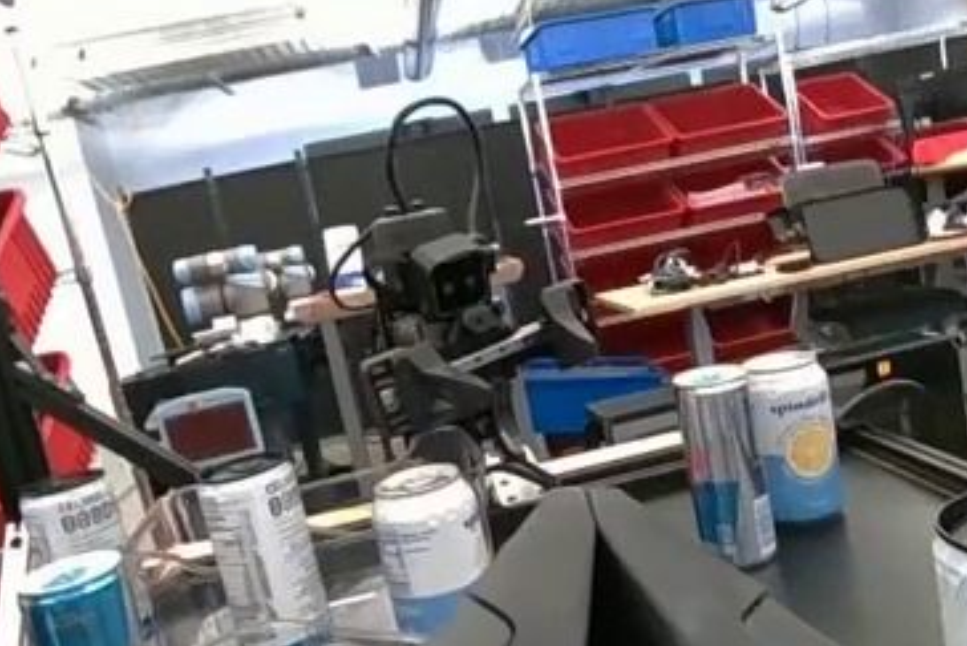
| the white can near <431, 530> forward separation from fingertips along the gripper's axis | 13.8 inches |
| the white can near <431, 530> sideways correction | Left by 2.1 inches |
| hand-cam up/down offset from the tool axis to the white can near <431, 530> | Down by 8.4 inches |
